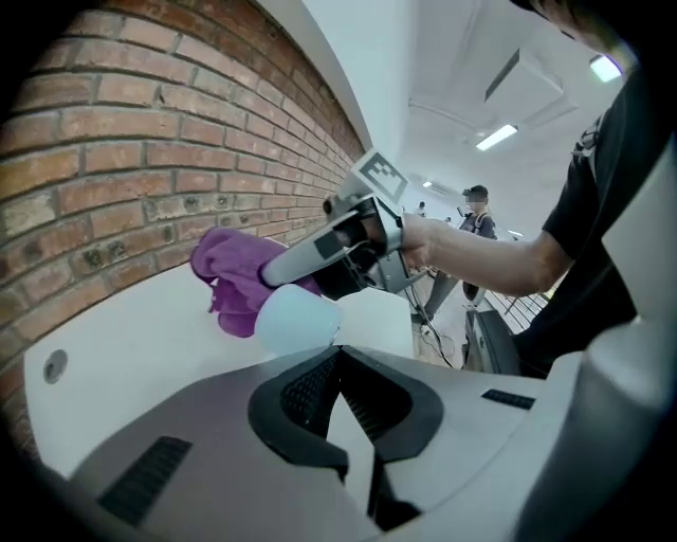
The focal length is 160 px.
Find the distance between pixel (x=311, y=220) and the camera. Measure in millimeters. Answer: It's about 968 millimeters away.
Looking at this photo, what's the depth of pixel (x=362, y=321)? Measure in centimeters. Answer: Roughly 38.4 centimeters from the viewpoint.
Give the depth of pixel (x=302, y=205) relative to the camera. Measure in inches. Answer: 31.2 inches.
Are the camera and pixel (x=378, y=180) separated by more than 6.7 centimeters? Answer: Yes
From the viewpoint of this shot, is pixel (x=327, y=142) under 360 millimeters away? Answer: No
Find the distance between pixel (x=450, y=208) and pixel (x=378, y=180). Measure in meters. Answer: About 4.776 meters.
